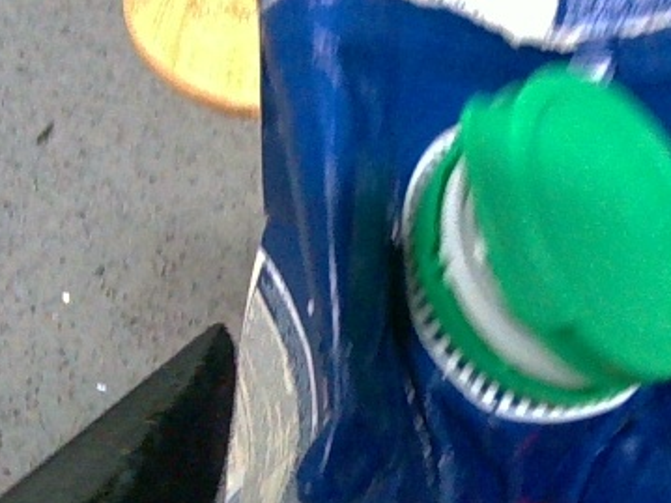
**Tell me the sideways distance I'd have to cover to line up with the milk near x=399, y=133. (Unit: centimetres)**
1.4 cm to the left

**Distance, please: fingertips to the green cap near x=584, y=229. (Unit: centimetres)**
around 4.5 cm

